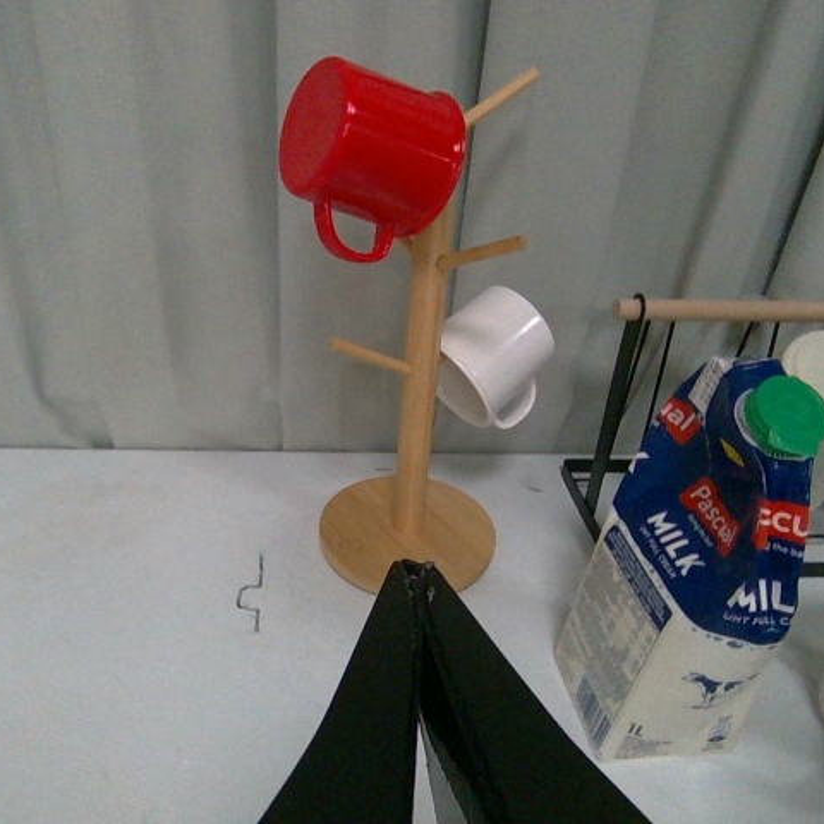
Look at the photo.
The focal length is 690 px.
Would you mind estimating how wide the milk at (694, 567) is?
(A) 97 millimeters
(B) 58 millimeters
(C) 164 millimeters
A
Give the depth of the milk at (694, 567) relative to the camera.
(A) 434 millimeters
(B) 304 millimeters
B
